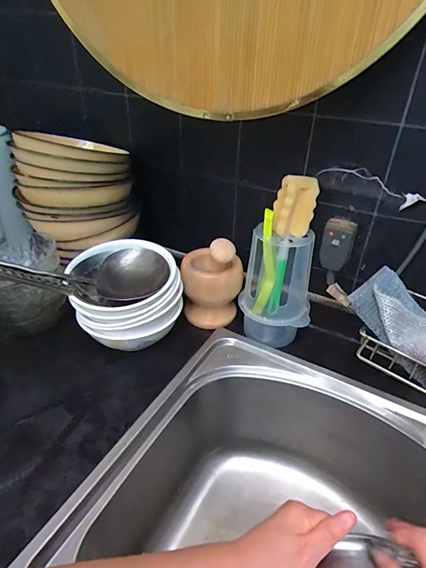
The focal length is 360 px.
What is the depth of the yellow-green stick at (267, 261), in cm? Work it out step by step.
Edges: (273, 210), (260, 314)
True size ~ 15.5 cm
Size in the image = sqrt((273 - 260)**2 + (314 - 210)**2) = 105 px
Depth = focal length * true size / size in the image = 360 * 15.5 / 105 = 53.1 cm
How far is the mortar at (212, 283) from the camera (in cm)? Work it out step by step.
Edges: (213, 240), (213, 330)
True size ~ 15.1 cm
Size in the image = 330 - 240 = 90 px
Depth = focal length * true size / size in the image = 360 * 15.1 / 90 = 60.4 cm
